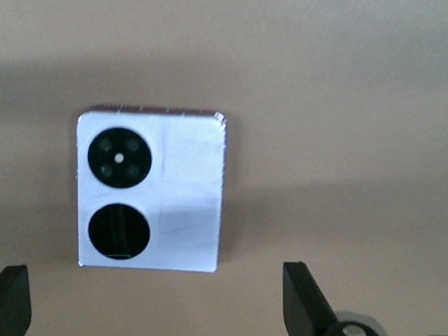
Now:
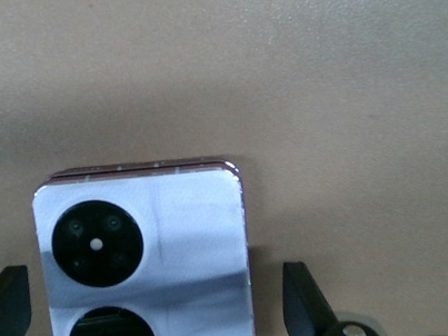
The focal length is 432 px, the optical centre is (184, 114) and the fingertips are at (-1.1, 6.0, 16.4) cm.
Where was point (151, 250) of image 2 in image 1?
[156, 168]
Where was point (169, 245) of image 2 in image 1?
[169, 166]
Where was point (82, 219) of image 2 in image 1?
[111, 139]
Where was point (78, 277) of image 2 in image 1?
[103, 179]
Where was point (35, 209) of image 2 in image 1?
[78, 127]
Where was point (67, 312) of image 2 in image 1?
[91, 202]
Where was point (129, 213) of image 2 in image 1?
[145, 139]
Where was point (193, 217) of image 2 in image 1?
[189, 149]
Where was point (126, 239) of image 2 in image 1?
[140, 157]
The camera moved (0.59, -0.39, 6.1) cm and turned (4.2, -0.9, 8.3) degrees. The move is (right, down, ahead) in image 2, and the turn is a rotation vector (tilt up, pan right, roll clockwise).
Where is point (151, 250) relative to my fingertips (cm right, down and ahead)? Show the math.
Same point in image 1: (156, 168)
Lens distortion: small
Without the rotation = (156, 168) rotated by (-4.2, 0.9, -8.3) degrees = (173, 203)
Shift in y = 203 - 250 = -47 px
Pixels from centre = 203 - 114 = 89 px
Depth = (focal length * move down - pixels from centre * move ahead) / shift = (432 * (-0.39) - 89 * 6.1) / (-47) = (-168.48 - 542.9) / (-47) = -711.38 / (-47) = 15.1 cm
Right of the camera = (x - centre x) * depth / focal length = (151 - 184) * 15.1 / 432 = -1.2 cm
Down from the camera = (y - centre y) * depth / focal length = (250 - 114) * 15.1 / 432 = 4.8 cm
From the fingertips = (right, down, depth) - fingertips = (-1.2, 4.8, 15.1) - (-1.1, 6.0, 16.4) = (-0.1, -1.2, -1.3) cm
Is that point where the fingertips would close? maybe
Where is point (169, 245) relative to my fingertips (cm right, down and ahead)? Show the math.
Same point in image 1: (169, 166)
Lens distortion: small
Without the rotation = (169, 166) rotated by (-4.2, 0.9, -8.3) degrees = (186, 199)
Shift in y = 199 - 245 = -46 px
Pixels from centre = 199 - 114 = 85 px
Depth = (focal length * move down - pixels from centre * move ahead) / shift = (432 * (-0.39) - 85 * 6.1) / (-46) = (-168.48 - 518.5) / (-46) = -686.98 / (-46) = 14.9 cm
Right of the camera = (x - centre x) * depth / focal length = (169 - 184) * 14.9 / 432 = -0.5 cm
Down from the camera = (y - centre y) * depth / focal length = (245 - 114) * 14.9 / 432 = 4.5 cm
From the fingertips = (right, down, depth) - fingertips = (-0.5, 4.5, 14.9) - (-1.1, 6.0, 16.4) = (0.6, -1.5, -1.5) cm
Is that point where the fingertips would close? maybe
